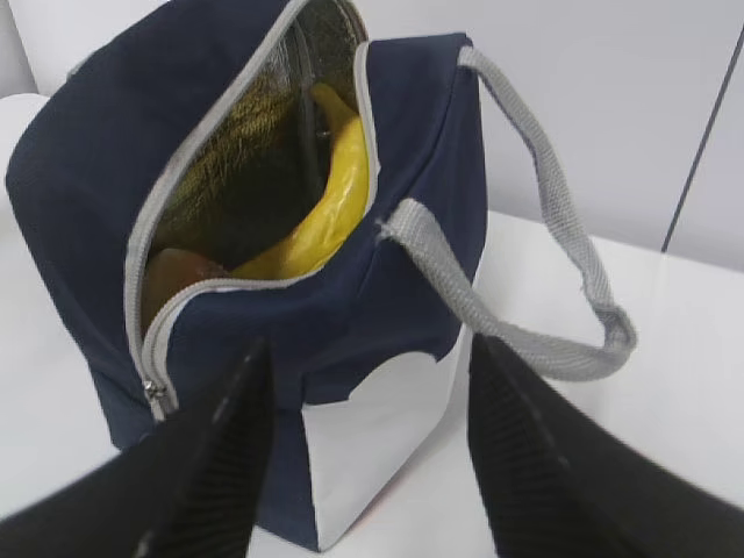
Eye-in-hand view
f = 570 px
### Gripper fingertips — closer to the banana at column 334, row 195 or the bag at column 384, row 302?
A) the bag
B) the banana
A) the bag

### How far ahead along the tool axis is the bread at column 176, row 273 from the TCP?
A) 33.7cm
B) 16.2cm
B) 16.2cm

### Where does the bread at column 176, row 273 sit laterally compared with the fingertips?
A) 9.4cm right
B) 9.4cm left
B) 9.4cm left

